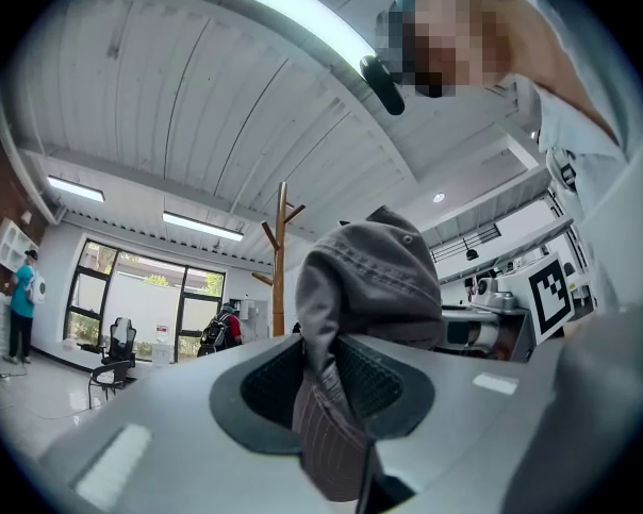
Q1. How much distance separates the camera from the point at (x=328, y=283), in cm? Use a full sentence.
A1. The point at (x=328, y=283) sits 10.9 cm from the camera.

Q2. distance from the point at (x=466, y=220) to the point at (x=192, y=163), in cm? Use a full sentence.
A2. The 3D distance between the point at (x=466, y=220) and the point at (x=192, y=163) comes to 303.7 cm.

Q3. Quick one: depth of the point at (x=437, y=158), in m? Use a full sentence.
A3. The camera sees the point at (x=437, y=158) at a depth of 1.659 m.

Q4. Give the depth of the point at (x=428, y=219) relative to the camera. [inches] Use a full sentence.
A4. Seen from the camera, the point at (x=428, y=219) lies at a depth of 93.2 in.

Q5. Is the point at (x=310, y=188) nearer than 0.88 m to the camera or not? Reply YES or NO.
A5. NO.

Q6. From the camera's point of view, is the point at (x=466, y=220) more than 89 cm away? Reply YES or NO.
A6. YES.

